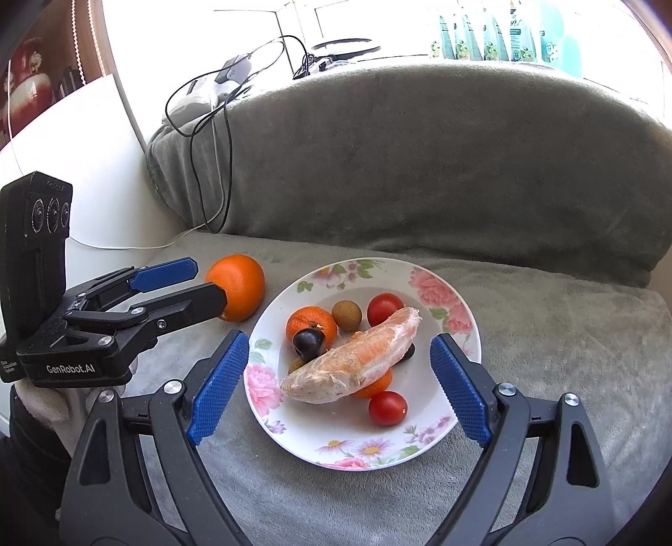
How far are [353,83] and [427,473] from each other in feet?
1.009

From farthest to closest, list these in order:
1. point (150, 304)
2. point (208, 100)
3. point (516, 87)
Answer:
1. point (208, 100)
2. point (516, 87)
3. point (150, 304)

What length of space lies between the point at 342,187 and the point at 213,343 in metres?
0.220

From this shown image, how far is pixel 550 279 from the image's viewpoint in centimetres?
19.8

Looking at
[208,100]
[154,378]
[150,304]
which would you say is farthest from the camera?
[208,100]

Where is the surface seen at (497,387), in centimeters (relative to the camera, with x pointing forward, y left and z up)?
(6.6, -5.3, -4.0)

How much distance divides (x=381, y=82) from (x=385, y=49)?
0.564 metres

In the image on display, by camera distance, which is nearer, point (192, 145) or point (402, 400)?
point (402, 400)

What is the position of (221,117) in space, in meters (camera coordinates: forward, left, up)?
(0.260, 0.143, 0.183)

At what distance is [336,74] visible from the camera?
0.626 ft

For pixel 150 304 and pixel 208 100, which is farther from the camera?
pixel 208 100

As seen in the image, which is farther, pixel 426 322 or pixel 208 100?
pixel 208 100

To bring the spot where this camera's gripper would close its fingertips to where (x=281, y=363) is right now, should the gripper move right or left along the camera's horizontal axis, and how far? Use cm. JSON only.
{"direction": "left", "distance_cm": 4.7}

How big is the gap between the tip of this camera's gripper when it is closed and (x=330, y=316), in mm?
77

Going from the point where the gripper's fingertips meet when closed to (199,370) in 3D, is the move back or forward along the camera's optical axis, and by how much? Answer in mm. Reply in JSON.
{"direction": "back", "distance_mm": 51}

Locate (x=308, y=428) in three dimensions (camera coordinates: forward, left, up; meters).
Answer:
(0.150, 0.020, -0.110)

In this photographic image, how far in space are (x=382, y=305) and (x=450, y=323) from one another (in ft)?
0.184

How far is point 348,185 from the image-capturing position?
10.63 inches

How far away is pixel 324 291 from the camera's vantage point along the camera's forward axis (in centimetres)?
23.6

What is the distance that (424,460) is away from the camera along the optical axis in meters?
0.130

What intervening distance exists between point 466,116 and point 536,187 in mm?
92

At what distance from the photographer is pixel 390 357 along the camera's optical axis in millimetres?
146

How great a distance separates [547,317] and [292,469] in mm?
244

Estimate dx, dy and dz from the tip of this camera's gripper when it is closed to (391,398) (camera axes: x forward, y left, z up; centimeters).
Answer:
(1.7, -3.3, -4.8)

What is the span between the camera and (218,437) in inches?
6.60

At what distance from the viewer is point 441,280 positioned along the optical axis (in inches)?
7.85

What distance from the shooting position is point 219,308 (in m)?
0.126
